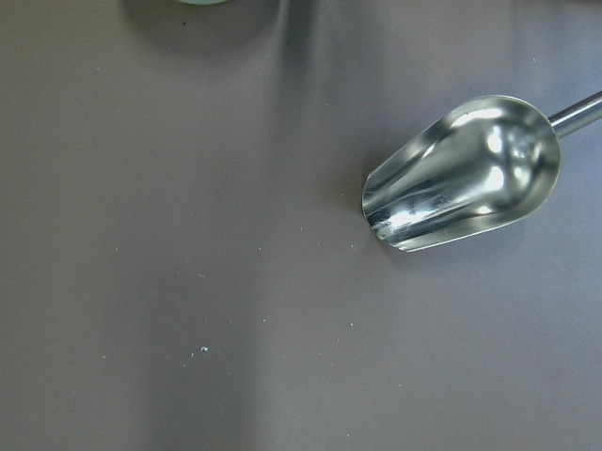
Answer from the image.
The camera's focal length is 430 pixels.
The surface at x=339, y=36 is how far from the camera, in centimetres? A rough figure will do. 37
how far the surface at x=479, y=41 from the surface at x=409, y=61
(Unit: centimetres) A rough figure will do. 6
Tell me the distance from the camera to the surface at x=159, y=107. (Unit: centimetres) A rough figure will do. 36
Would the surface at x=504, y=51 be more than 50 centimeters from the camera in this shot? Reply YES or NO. NO.
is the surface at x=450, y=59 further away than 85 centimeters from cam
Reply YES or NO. NO.
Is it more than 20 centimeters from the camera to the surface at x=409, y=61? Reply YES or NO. YES.
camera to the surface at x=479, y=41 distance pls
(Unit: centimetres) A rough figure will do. 37
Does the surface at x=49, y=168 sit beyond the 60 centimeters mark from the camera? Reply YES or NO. NO.
